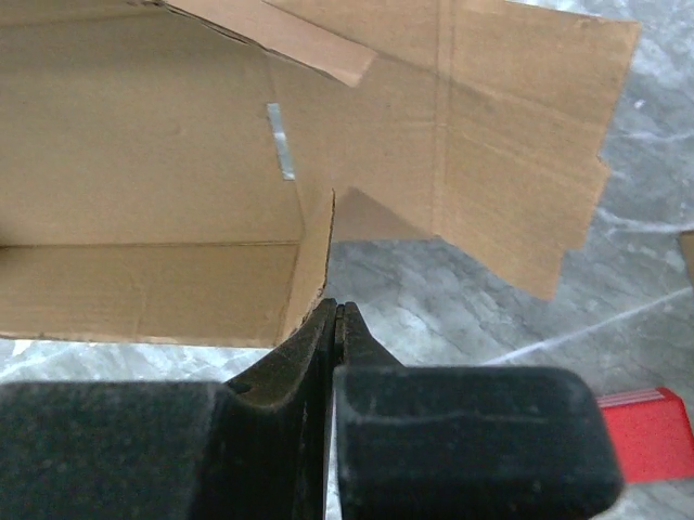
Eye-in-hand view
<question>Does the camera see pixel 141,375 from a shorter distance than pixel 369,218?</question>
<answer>no</answer>
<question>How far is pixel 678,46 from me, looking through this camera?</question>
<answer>around 16.2 centimeters</answer>
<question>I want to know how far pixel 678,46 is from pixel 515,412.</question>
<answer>around 19.4 centimeters</answer>
